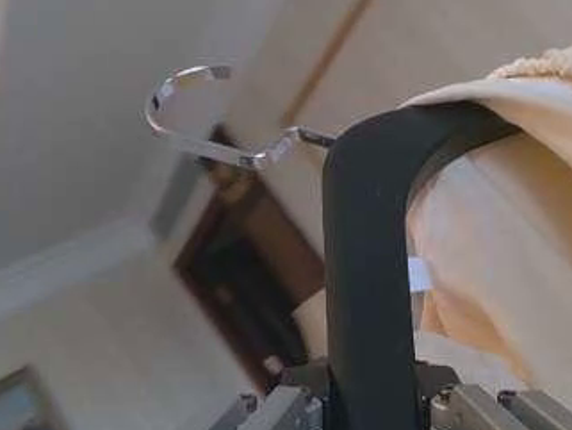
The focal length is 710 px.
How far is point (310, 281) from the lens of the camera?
3247mm

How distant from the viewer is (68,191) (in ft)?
11.645

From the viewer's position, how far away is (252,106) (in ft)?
10.254

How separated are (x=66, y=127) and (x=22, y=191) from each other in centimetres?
42.8

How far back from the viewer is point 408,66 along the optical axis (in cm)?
243.7

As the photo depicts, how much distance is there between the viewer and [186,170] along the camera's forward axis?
12.135 feet

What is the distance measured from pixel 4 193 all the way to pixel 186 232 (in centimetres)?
106.3

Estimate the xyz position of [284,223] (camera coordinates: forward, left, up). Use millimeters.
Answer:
(3246, 4, -42)

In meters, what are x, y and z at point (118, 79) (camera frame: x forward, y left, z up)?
(2.987, 0.697, 0.567)

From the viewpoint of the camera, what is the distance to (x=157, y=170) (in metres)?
3.883

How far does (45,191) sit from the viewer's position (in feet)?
11.129

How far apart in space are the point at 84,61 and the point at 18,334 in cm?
165.8

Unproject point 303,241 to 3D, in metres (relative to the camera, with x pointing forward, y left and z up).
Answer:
(3.197, -0.084, -0.122)

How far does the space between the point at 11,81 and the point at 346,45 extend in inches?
47.85

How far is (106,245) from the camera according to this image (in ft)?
13.635

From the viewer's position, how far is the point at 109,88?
3.012 meters
